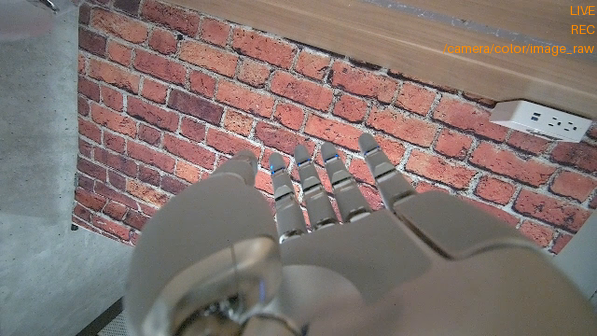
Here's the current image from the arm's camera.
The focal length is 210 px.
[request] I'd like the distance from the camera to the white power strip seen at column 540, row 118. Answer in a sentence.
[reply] From where the picture was taken, the white power strip seen at column 540, row 118 is about 43.0 cm away.
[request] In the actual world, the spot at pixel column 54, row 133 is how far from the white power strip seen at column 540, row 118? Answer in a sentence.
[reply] As the crow flies, the spot at pixel column 54, row 133 to the white power strip seen at column 540, row 118 is 141.8 cm.
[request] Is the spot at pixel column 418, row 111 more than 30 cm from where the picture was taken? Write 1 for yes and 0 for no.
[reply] 1
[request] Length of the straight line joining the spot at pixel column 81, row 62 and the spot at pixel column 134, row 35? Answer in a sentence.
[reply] The segment joining the spot at pixel column 81, row 62 and the spot at pixel column 134, row 35 has a length of 22.2 cm.
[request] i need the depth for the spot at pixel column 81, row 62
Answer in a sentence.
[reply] Seen from the camera, the spot at pixel column 81, row 62 lies at a depth of 68.3 cm.
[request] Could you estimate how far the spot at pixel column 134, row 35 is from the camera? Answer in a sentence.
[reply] The scene depth at the spot at pixel column 134, row 35 is 63.6 cm.
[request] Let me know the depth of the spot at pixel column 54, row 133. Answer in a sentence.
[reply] Seen from the camera, the spot at pixel column 54, row 133 lies at a depth of 75.6 cm.
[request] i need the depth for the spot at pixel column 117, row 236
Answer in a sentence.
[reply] Looking through the camera, the spot at pixel column 117, row 236 is about 84.1 cm away.
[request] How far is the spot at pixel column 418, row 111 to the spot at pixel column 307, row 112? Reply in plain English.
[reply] Straight-line distance, the spot at pixel column 418, row 111 to the spot at pixel column 307, row 112: 29.1 cm.
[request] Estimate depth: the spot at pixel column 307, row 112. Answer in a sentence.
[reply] From where the picture was taken, the spot at pixel column 307, row 112 is about 59.4 cm away.
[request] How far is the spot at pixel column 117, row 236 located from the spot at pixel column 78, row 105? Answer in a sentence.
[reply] The real-world distance between the spot at pixel column 117, row 236 and the spot at pixel column 78, row 105 is approximately 47.0 cm.
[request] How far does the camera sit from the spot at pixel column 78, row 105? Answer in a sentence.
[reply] From the viewpoint of this photo, the spot at pixel column 78, row 105 is 72.6 cm away.
